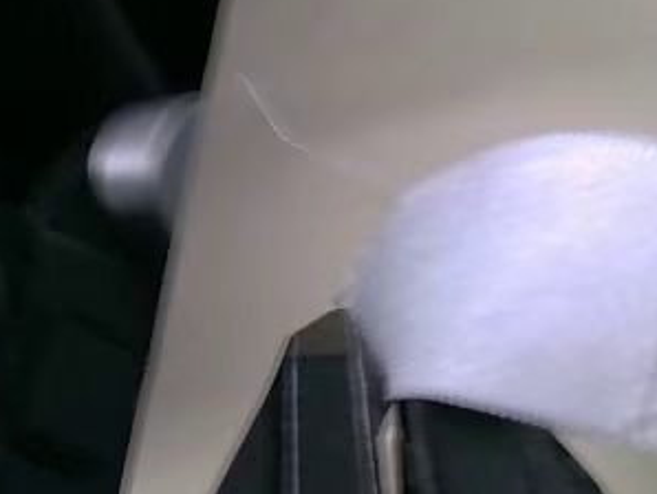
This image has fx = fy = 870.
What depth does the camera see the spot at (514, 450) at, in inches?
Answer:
Looks like 2.6 in.
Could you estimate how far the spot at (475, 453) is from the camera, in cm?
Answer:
Looks like 6.6 cm.
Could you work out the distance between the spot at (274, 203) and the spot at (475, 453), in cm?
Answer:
The distance is about 15.3 cm.
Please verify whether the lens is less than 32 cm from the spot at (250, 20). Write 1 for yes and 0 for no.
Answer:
1
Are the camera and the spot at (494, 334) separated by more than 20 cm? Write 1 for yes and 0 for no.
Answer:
0
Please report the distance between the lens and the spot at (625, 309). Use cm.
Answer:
The camera is 7.1 cm from the spot at (625, 309).
